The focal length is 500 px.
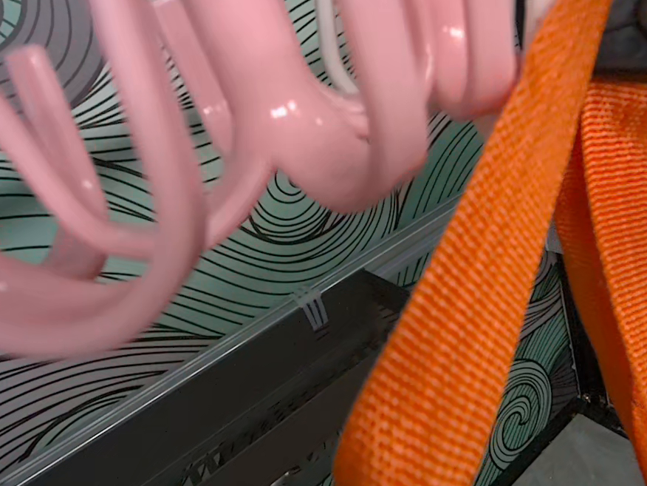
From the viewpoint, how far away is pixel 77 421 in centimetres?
45.3

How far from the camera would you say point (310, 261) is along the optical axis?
1.719 feet

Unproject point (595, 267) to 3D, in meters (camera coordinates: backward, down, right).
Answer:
(-0.116, 0.006, 0.068)

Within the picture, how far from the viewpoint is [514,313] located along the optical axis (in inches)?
3.19

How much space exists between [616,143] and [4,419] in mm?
471

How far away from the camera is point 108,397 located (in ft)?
1.51

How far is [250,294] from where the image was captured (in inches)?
19.76

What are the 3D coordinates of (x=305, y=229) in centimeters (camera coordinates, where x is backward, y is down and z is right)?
(-51.3, -1.3, -1.5)

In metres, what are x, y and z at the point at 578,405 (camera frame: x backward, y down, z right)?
(-0.750, 0.242, 0.409)

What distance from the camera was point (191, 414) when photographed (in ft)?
1.50

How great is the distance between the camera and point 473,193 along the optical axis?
0.08m

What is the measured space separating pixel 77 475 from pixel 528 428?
60.2cm

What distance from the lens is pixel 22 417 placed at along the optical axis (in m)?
0.43

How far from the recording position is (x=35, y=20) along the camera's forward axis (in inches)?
15.45
